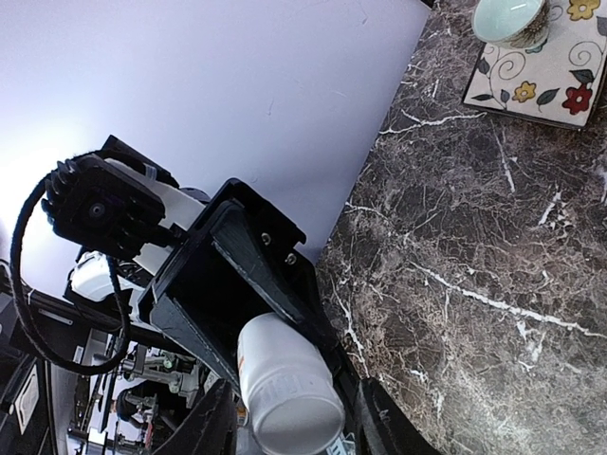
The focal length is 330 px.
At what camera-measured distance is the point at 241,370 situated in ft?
0.365

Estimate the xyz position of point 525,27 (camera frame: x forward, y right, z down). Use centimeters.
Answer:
(24.1, 24.9, -21.6)

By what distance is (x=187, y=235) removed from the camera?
0.175m

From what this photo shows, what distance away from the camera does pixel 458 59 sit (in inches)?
17.45

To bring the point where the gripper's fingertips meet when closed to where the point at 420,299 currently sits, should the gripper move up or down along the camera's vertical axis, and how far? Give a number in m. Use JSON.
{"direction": "down", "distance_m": 0.038}

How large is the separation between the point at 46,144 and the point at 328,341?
0.703 metres

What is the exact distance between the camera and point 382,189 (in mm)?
554

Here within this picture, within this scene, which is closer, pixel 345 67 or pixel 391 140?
pixel 391 140

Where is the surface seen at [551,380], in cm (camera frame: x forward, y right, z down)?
(19.7, 22.0, 13.0)

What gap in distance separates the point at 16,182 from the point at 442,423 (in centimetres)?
86.7

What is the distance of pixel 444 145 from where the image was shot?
17.02 inches

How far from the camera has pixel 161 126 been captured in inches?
22.93

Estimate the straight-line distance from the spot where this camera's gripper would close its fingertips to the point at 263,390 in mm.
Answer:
11

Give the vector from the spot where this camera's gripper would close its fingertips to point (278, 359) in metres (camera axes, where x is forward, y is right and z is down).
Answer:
(0.007, -0.006, -0.009)

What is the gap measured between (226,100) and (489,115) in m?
0.469

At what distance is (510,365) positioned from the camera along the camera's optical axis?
0.241 metres

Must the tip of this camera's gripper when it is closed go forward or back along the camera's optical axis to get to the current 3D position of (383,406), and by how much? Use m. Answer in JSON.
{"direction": "back", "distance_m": 0.020}

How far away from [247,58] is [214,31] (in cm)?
8.6

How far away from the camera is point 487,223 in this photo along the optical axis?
32.7cm

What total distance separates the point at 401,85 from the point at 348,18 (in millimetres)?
189

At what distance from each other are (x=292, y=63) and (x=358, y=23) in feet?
0.580

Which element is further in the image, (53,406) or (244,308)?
(53,406)

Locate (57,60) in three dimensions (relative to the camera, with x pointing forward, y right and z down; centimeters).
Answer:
(47.8, -48.3, -34.3)

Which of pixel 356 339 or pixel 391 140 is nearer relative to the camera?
pixel 356 339

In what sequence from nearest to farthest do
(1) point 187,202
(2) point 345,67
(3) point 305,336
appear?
1. (3) point 305,336
2. (1) point 187,202
3. (2) point 345,67

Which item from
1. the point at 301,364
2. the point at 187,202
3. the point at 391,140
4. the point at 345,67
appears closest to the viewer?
the point at 301,364

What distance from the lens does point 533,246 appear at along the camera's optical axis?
0.261 m
